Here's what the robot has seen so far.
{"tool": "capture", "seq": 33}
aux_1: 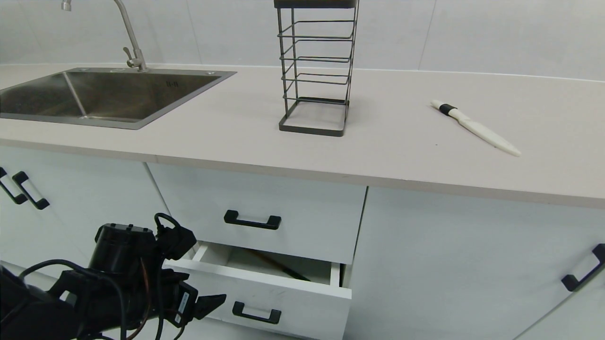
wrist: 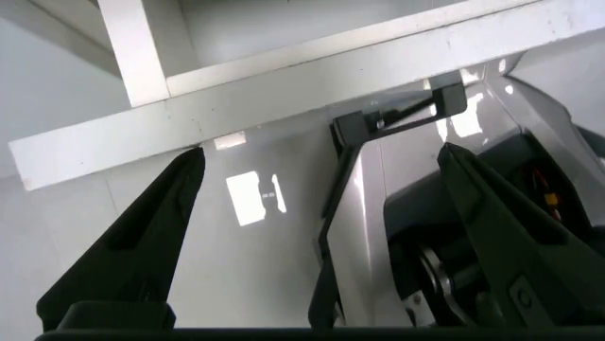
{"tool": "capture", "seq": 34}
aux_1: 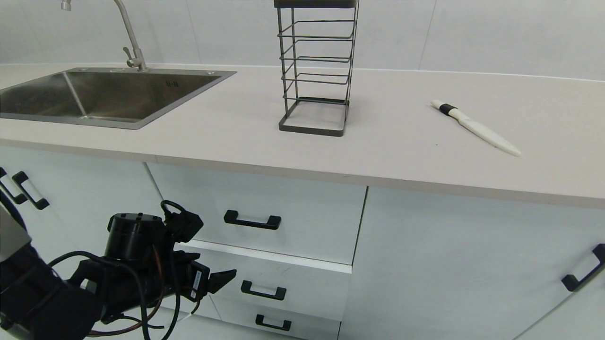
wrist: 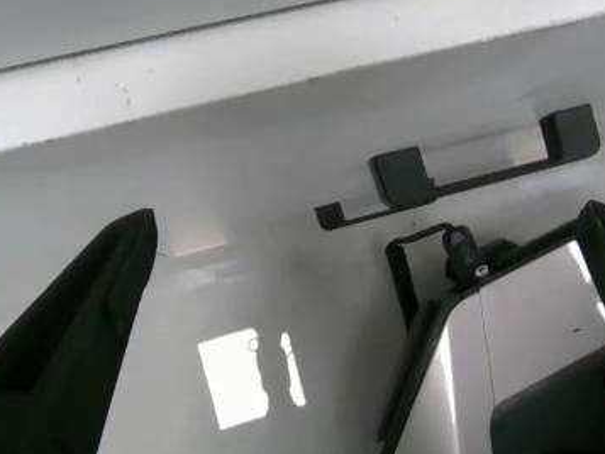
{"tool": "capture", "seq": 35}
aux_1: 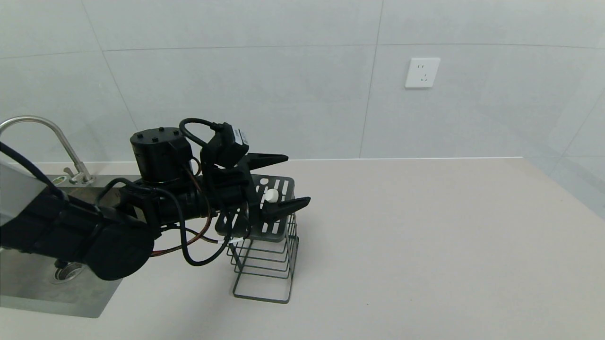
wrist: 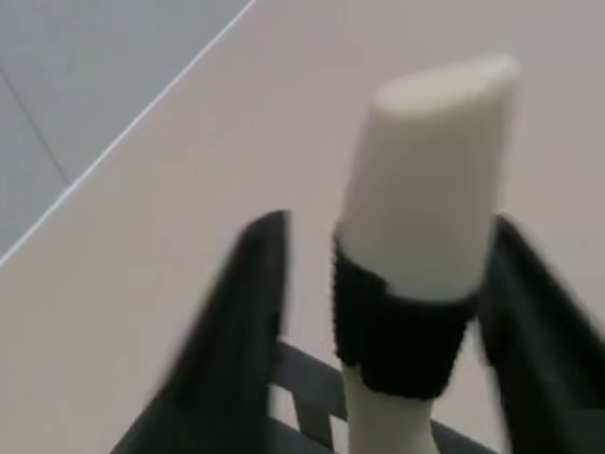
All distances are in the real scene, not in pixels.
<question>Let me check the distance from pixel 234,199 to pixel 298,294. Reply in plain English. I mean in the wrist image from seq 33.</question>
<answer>Looks like 23.9 centimeters.</answer>
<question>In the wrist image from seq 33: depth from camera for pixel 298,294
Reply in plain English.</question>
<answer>Roughly 63.7 centimeters from the viewpoint.</answer>
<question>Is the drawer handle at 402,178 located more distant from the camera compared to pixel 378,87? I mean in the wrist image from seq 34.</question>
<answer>yes</answer>
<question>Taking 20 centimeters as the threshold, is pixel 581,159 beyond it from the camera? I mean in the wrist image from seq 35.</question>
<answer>yes</answer>
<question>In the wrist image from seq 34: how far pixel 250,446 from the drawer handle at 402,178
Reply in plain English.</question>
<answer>I'd say 44.7 centimeters.</answer>
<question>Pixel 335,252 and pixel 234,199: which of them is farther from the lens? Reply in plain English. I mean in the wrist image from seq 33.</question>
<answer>Pixel 234,199.</answer>
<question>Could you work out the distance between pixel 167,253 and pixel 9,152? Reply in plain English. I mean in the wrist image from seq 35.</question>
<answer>Best guess: 17.8 centimeters.</answer>
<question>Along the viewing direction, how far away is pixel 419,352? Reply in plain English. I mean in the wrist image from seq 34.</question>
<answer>45.4 centimeters from the camera.</answer>
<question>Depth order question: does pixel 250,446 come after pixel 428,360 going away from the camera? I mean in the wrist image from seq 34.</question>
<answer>yes</answer>
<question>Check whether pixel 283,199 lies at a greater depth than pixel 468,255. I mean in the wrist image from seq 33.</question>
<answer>yes</answer>
